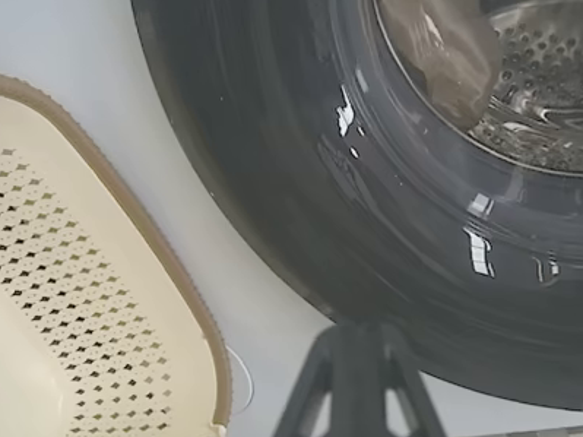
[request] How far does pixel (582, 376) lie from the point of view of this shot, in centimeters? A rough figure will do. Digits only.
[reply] 40
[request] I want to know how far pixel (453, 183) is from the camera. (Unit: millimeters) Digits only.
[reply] 423
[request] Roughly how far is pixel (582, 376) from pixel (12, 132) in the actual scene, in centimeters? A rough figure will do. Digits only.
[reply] 37
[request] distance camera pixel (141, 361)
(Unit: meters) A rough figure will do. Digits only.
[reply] 0.55
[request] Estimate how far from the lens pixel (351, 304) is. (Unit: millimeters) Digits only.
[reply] 426
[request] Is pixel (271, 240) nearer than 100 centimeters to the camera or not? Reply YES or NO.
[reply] YES
